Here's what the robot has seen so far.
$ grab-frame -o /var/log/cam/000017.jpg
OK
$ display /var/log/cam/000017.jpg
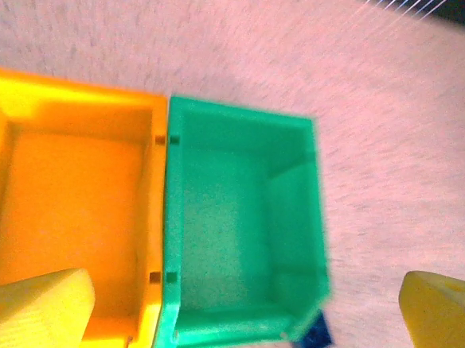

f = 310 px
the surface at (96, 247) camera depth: 9.7 inches
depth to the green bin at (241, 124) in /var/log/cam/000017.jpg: 9.7 inches
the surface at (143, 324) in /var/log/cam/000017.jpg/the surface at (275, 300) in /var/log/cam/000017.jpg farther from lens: The surface at (275, 300) in /var/log/cam/000017.jpg
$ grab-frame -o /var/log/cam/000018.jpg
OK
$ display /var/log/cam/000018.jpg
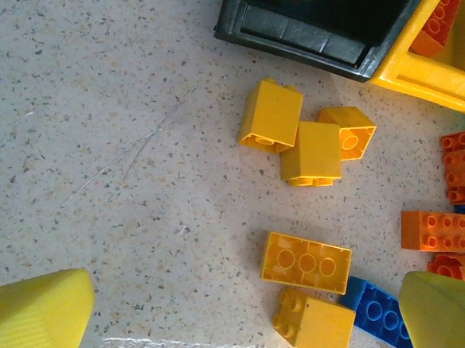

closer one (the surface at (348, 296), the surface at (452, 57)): The surface at (348, 296)
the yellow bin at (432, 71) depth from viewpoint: 8.9 inches
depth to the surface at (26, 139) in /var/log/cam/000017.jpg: 9.8 inches
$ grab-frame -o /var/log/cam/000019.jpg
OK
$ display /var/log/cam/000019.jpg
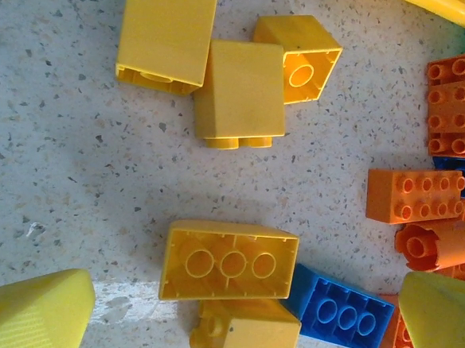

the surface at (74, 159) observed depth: 5.2 inches
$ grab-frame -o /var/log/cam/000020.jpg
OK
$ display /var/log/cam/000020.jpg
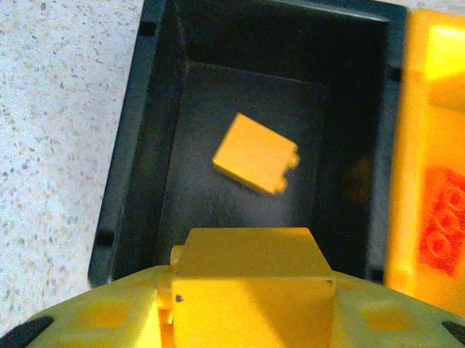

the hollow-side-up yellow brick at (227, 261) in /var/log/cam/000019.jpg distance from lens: 5.7 inches
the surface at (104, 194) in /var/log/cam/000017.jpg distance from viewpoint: 10.2 inches
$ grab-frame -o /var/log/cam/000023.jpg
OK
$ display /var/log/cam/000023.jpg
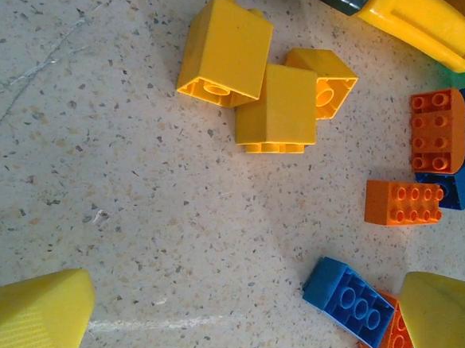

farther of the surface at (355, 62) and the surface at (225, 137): The surface at (355, 62)
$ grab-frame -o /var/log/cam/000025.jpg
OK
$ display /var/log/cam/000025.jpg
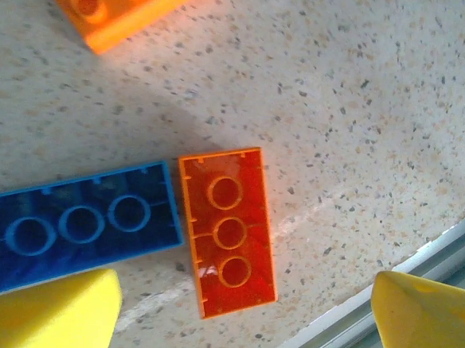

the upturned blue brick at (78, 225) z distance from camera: 4.5 inches
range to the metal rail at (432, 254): 6.8 inches
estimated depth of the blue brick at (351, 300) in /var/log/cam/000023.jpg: 7.6 inches
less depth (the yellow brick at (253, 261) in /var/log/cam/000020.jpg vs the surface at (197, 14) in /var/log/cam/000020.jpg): The yellow brick at (253, 261) in /var/log/cam/000020.jpg
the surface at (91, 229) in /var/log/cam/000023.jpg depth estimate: 5.7 inches
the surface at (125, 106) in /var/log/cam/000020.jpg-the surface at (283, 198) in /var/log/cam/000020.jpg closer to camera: The surface at (125, 106) in /var/log/cam/000020.jpg
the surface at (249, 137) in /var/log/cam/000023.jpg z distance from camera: 6.4 inches
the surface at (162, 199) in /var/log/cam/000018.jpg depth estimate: 8.2 inches
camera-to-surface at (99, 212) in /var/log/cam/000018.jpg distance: 7.8 inches
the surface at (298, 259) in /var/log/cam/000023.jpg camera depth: 7.9 inches
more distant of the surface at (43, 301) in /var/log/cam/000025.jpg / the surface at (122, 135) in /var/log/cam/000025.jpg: The surface at (122, 135) in /var/log/cam/000025.jpg
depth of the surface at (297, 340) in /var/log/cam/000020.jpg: 2.5 inches
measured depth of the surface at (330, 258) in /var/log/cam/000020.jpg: 6.4 inches
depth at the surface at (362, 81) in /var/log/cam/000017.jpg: 15.8 inches
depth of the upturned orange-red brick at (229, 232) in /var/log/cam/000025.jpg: 5.0 inches
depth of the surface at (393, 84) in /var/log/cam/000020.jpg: 5.4 inches
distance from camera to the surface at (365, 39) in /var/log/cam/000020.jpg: 6.1 inches
